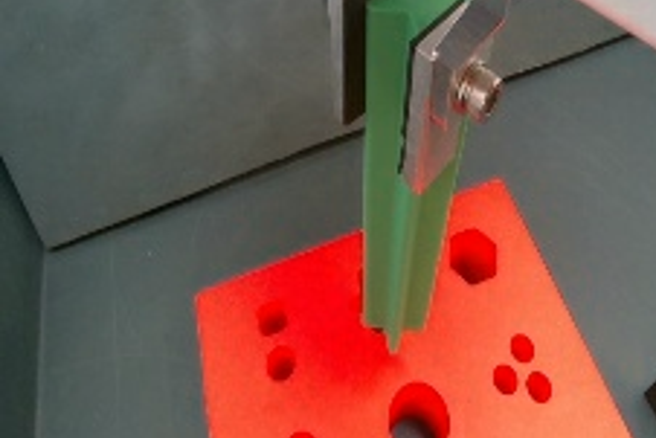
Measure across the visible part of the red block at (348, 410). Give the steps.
Actual size ≈ 23.4 cm
Opposite edges: (211, 425), (601, 384)
Size in the image = √((601 − 211)² + (425 − 384)²) = 392 px
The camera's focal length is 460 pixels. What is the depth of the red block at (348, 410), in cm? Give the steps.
Depth = focal length × actual size ÷ size in the image = 460 × 23.4 ÷ 392 = 27.5 cm
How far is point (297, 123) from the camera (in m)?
0.413
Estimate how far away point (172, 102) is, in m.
0.383
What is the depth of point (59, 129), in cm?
36.3
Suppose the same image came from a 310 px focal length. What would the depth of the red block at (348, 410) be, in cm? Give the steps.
Depth = focal length × actual size ÷ size in the image = 310 × 23.4 ÷ 392 = 18.5 cm
